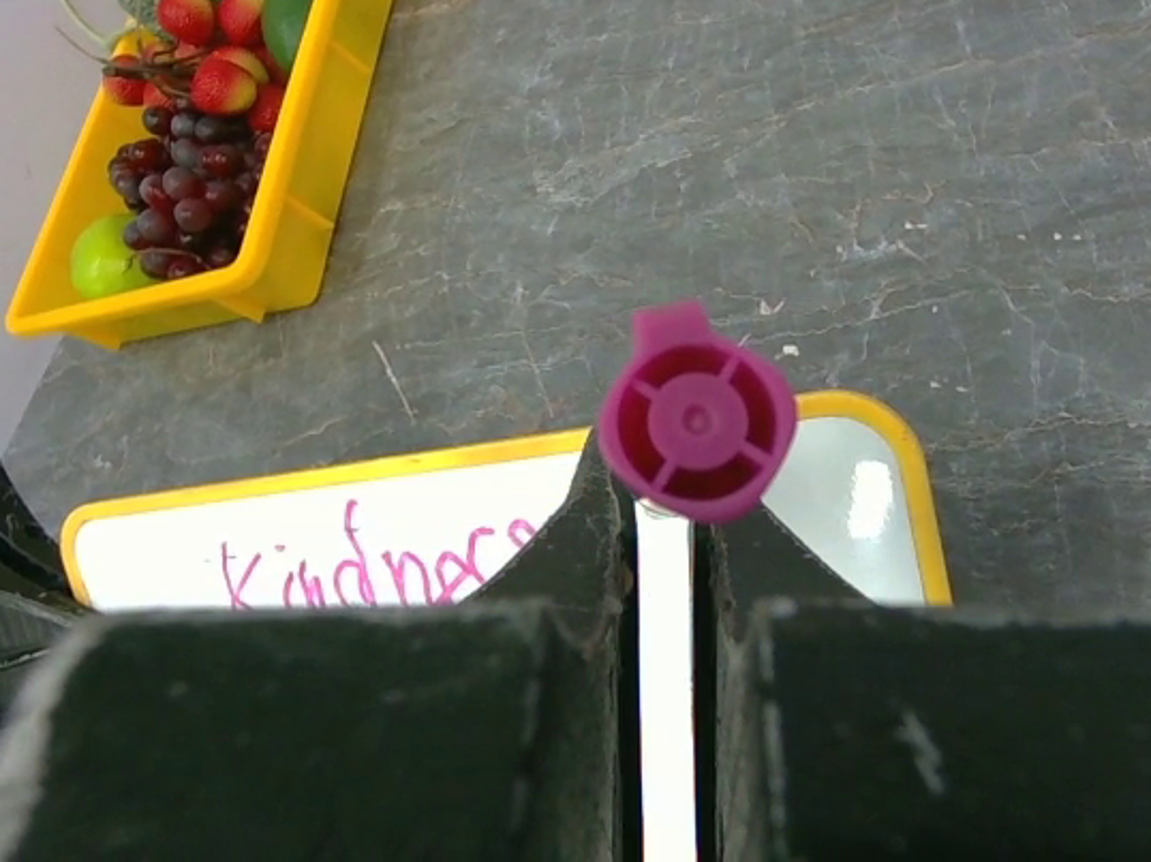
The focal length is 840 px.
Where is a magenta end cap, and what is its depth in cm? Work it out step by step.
Pixel: (700, 413)
Opposite edges: (652, 499), (731, 343)
Size in pixels = sqrt((731 - 652)^2 + (499 - 343)^2) = 175 px
True size ≈ 1.7 cm
Depth = focal length * true size / size in pixels = 840 * 1.7 / 175 = 8.2 cm
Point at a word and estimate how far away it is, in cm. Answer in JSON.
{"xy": [369, 578], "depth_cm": 25.6}
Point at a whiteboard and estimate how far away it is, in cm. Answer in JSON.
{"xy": [407, 529], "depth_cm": 24.7}
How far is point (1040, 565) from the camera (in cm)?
29.0
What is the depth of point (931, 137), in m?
0.374
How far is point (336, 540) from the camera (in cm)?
25.7
